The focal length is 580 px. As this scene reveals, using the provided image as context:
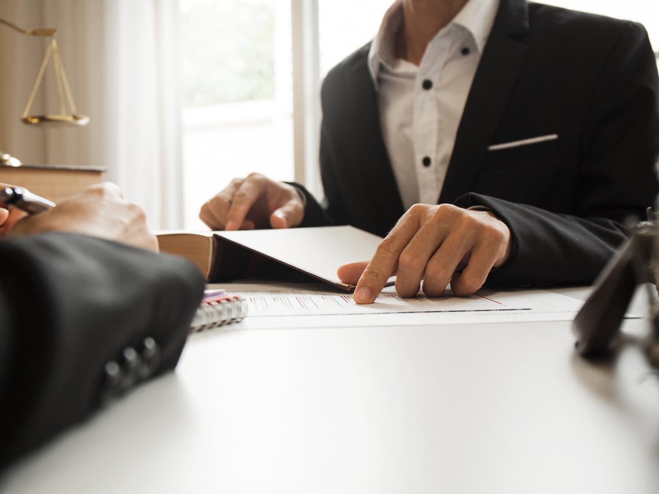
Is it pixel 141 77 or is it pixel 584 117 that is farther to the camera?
pixel 141 77

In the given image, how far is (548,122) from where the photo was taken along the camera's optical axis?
1.07 meters

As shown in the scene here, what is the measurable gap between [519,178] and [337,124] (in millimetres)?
513

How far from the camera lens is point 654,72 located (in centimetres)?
102

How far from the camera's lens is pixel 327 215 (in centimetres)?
121

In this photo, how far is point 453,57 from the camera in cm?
128

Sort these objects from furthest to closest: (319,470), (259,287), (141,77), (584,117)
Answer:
(141,77), (584,117), (259,287), (319,470)

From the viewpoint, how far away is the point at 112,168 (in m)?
2.41

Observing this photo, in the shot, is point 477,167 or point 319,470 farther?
point 477,167

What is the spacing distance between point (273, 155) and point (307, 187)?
23 cm

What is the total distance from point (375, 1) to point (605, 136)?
142 centimetres

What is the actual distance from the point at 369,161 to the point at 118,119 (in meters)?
1.49

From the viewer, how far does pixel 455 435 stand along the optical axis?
9.0 inches

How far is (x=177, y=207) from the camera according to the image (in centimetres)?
243

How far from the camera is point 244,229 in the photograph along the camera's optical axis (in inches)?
40.4

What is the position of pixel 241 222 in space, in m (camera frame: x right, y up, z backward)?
(-0.15, 0.04, -0.99)

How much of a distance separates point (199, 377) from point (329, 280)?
0.32 meters

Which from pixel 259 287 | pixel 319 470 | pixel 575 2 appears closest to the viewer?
pixel 319 470

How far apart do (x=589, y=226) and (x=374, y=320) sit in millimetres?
420

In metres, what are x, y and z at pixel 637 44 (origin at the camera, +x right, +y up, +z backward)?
(0.55, 0.36, -1.05)

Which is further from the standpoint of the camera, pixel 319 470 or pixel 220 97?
pixel 220 97

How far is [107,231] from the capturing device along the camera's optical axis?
0.40 metres

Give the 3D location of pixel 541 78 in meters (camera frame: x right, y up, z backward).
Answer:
(0.40, 0.32, -1.09)
